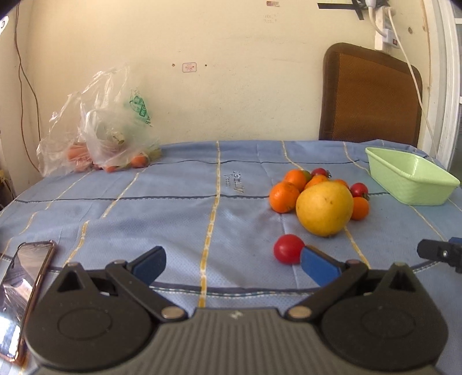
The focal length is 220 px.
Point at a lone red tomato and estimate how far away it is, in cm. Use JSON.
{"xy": [288, 249], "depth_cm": 18.0}
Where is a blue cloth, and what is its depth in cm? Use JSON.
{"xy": [179, 208], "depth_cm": 27.2}
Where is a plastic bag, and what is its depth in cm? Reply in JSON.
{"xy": [101, 130], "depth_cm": 34.7}
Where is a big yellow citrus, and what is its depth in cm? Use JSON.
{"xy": [324, 208], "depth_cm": 19.2}
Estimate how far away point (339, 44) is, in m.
0.374
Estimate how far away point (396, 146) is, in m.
0.490
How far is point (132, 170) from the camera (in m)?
0.407
